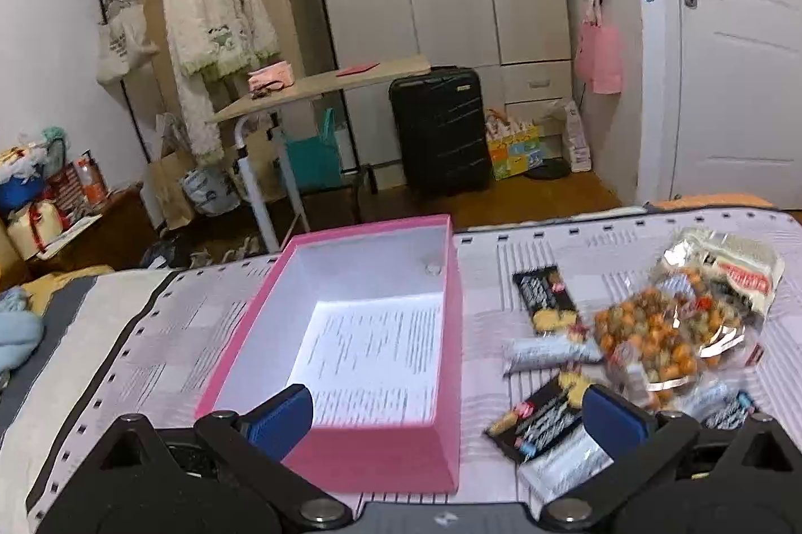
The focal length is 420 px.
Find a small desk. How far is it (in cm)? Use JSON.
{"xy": [325, 85], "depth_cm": 90.7}
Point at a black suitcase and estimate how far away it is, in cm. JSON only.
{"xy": [441, 131], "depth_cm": 156.1}
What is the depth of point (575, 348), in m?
0.41
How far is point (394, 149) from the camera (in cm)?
176.8
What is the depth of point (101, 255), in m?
0.91
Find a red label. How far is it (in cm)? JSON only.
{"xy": [732, 274], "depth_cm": 41.1}
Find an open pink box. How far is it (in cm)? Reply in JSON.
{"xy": [376, 449], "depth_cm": 28.0}
